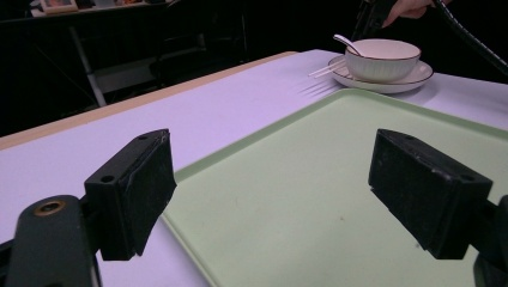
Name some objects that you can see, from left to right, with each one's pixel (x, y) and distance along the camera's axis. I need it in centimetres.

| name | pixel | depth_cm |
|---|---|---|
| light green tray | [290, 203] | 25.4 |
| white bowl | [382, 60] | 39.7 |
| white plate | [422, 72] | 46.6 |

